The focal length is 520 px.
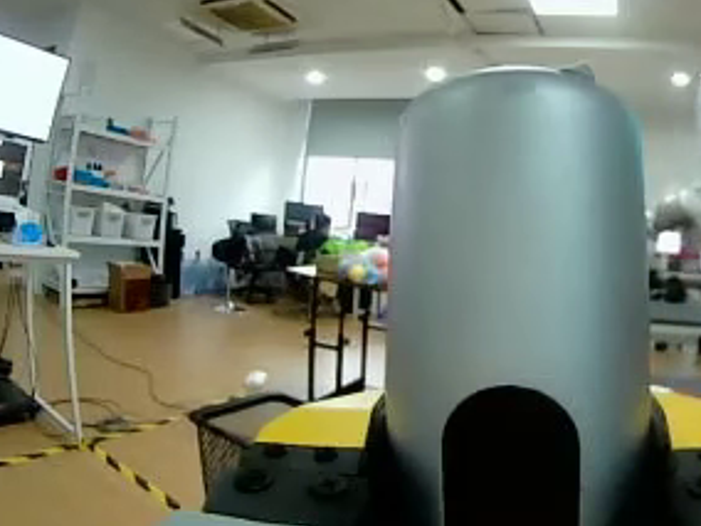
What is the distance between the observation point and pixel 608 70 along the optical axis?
390.1 centimetres

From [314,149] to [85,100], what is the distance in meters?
2.775

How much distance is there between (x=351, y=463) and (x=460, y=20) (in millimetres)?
4121

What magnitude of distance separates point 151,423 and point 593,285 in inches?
97.67

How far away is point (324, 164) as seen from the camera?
6003mm

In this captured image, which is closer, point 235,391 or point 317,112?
point 235,391

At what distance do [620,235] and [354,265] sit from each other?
7.297 ft

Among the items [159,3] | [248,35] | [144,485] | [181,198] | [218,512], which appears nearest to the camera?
[218,512]

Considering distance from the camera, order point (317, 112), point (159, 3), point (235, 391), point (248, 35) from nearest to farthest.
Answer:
point (235, 391), point (159, 3), point (248, 35), point (317, 112)

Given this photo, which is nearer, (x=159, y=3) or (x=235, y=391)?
(x=235, y=391)

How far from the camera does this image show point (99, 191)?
421.7cm

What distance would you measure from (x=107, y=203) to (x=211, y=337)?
1597mm

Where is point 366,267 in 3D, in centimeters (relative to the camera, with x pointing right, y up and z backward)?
(6.9, -2.1, -227.7)

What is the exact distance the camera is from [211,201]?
5524mm

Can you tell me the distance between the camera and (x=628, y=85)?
4.118 m

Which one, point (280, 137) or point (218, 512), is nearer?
point (218, 512)

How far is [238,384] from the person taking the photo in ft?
9.831

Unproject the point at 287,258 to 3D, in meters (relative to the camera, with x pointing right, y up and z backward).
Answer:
(-0.634, 0.035, -5.232)

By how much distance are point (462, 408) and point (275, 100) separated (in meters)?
6.239

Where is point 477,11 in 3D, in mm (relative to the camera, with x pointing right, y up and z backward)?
(866, 1856, -3458)

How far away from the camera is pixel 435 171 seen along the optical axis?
8.7cm

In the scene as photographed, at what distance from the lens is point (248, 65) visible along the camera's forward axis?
5.129 metres

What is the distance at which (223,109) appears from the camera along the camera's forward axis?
5477 millimetres
